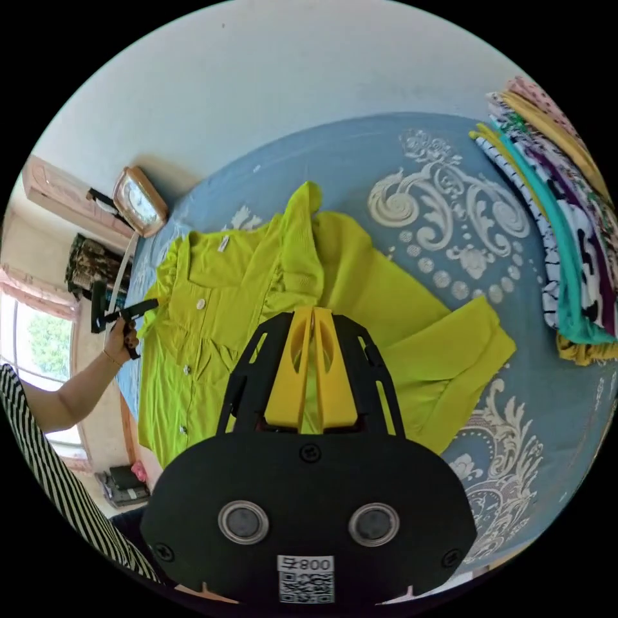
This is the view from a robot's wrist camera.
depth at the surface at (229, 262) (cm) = 39.1
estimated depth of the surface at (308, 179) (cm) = 34.6
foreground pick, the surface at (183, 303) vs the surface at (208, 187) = surface at (183, 303)
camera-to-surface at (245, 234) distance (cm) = 38.2
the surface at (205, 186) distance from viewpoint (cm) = 62.4
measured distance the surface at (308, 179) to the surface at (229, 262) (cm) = 26.8
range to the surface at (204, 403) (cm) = 33.3
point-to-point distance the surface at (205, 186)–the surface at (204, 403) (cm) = 87.1
